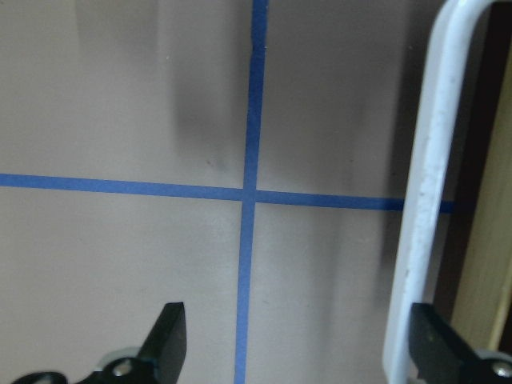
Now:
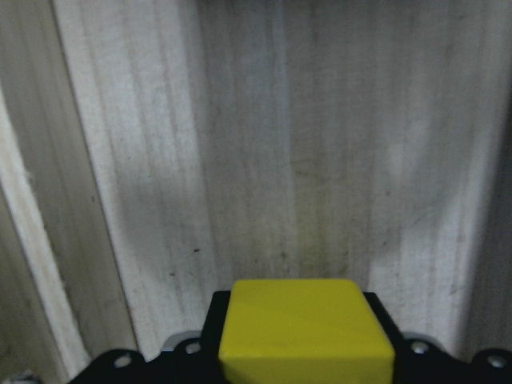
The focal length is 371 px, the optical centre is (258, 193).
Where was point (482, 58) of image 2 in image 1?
out of view
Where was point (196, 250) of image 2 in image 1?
out of view
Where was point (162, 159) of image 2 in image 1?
out of view
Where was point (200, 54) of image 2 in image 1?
out of view
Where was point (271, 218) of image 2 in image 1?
out of view
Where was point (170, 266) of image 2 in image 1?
out of view
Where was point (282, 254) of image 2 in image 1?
out of view
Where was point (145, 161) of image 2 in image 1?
out of view
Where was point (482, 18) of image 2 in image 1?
out of view
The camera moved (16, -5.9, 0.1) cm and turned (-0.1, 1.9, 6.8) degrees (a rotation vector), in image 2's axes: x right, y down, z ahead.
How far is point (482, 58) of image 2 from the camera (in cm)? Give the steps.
Same point in image 1: out of view, so can't triangulate
Depth: about 12.7 cm
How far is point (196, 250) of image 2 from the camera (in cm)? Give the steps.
Same point in image 1: out of view, so can't triangulate
Depth: about 14.8 cm
